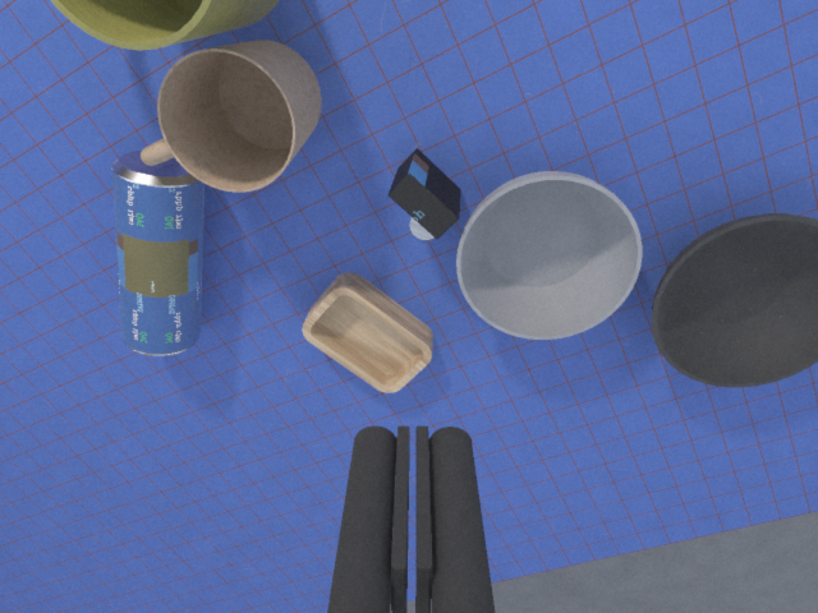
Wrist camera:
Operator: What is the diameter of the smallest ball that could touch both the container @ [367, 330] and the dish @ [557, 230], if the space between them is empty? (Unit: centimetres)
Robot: 5.5
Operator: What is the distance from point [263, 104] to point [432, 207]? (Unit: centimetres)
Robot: 12.8
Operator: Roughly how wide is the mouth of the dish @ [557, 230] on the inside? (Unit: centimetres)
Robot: 10.3
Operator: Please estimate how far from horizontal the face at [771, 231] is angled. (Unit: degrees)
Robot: 40
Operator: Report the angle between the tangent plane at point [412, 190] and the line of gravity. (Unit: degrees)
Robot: 90
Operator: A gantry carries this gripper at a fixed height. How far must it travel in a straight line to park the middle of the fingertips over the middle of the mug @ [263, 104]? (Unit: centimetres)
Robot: 11.4
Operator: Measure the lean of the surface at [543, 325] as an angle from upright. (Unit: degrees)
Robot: 11
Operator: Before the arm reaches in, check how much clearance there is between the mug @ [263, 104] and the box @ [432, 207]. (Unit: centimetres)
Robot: 5.5
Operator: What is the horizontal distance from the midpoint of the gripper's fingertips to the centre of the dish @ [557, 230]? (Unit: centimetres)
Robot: 9.0
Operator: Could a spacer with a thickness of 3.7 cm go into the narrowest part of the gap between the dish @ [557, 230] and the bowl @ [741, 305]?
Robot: No.
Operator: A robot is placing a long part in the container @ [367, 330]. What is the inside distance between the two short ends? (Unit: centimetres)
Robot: 7.6
